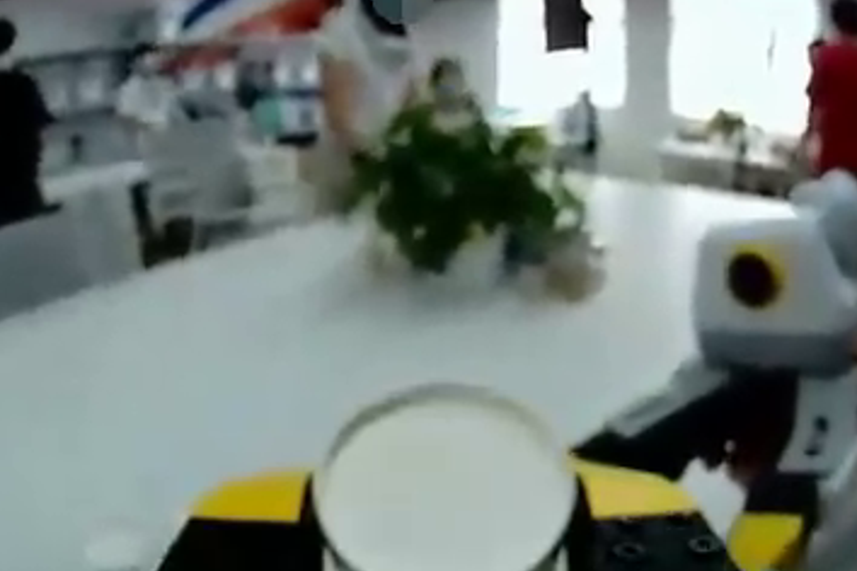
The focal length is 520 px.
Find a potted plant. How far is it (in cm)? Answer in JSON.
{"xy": [461, 192], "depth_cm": 76.7}
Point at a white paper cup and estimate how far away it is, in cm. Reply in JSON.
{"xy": [444, 492], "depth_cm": 9.7}
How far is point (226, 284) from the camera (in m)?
0.983
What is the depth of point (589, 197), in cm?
166.3
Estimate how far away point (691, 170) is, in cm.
300.0
